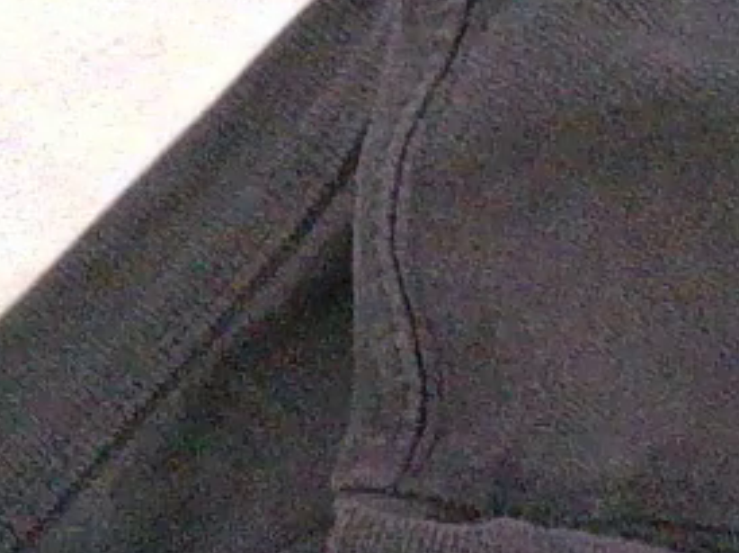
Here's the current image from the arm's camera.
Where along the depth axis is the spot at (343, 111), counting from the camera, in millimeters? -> 146 millimeters.
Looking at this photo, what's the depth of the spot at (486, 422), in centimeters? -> 13.0 centimeters.
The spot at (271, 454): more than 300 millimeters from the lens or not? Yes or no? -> No.
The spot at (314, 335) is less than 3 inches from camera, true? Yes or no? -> No.
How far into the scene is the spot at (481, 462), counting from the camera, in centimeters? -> 12.9 centimeters.
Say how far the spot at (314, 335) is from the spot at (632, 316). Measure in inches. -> 1.7 inches.
